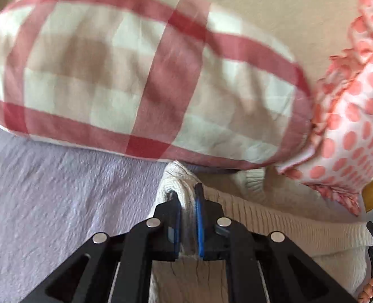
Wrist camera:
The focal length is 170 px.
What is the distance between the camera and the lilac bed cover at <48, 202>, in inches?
4.6 in
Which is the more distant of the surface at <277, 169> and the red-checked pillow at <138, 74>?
The surface at <277, 169>
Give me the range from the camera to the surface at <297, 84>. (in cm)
13.6 cm
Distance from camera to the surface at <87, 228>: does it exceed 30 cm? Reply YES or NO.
NO
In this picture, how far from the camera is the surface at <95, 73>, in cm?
9.9 cm
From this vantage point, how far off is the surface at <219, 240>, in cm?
7.3 cm
